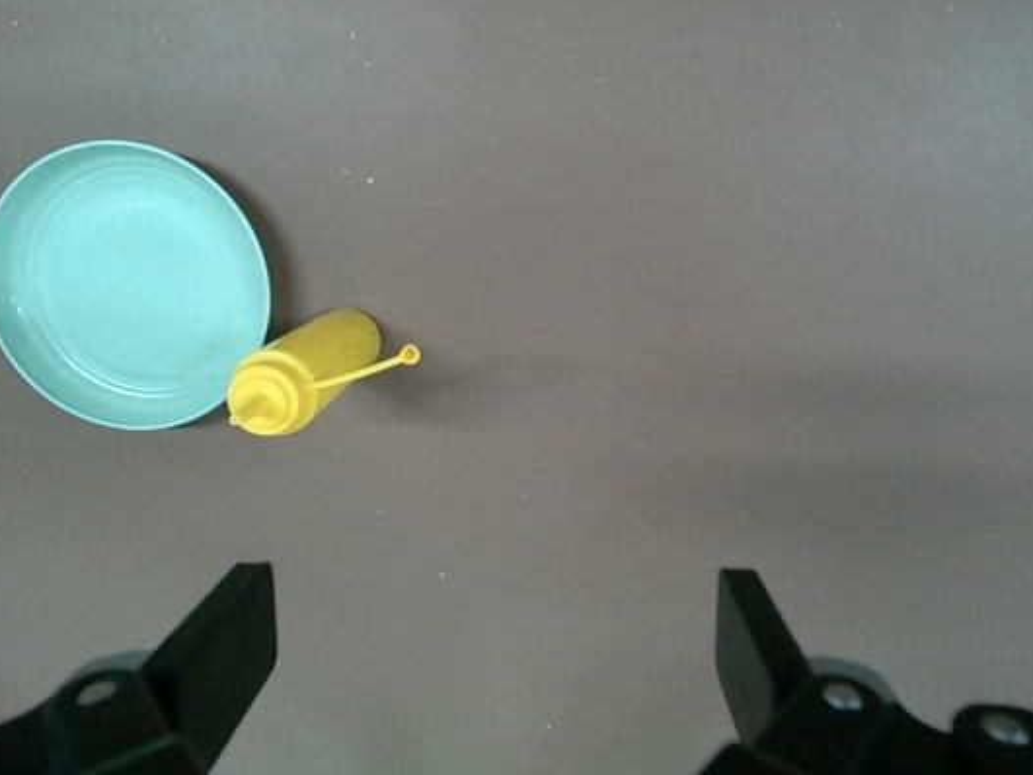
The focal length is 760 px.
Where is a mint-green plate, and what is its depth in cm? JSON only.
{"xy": [125, 283], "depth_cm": 52.6}
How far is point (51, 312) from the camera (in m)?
0.53
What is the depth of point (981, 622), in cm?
56.2
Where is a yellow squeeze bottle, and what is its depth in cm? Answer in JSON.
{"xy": [289, 380], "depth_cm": 38.9}
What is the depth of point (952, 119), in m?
0.50
